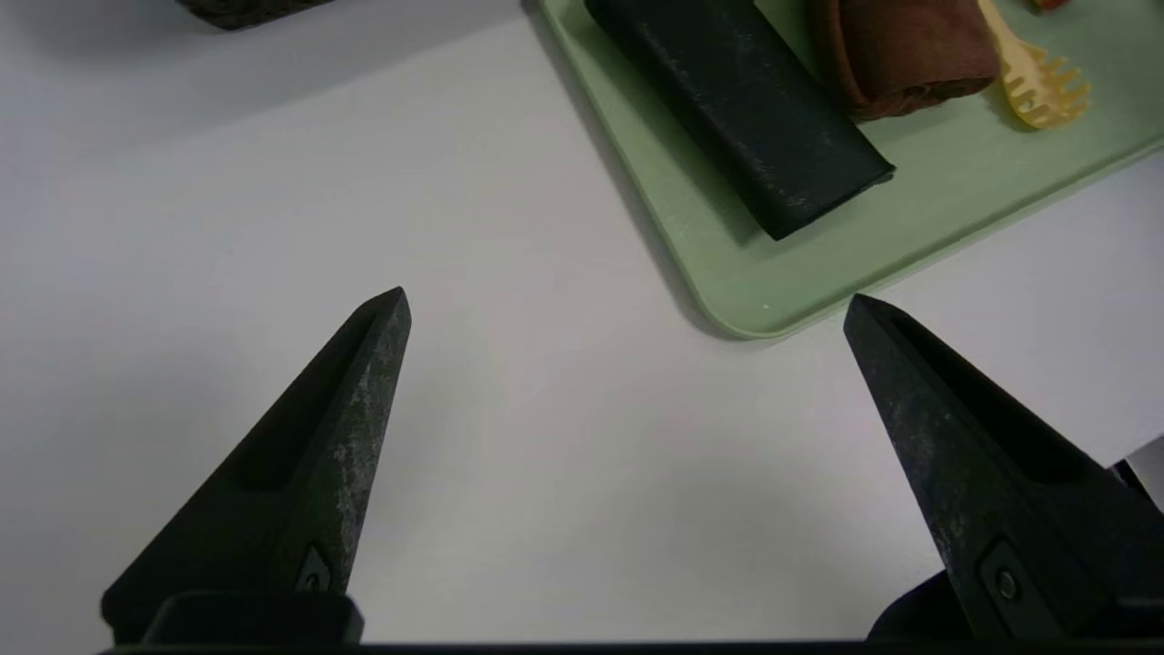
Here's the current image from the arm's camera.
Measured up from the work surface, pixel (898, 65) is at 5.1cm.
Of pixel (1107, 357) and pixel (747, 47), pixel (747, 47) is higher.
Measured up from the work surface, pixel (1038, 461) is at 21.6cm.
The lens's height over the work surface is 29.2cm.
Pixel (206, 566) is 22.0cm above the work surface.
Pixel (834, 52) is 3.6cm above the work surface.
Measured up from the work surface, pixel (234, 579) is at 22.2cm.
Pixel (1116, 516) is 22.5cm above the work surface.
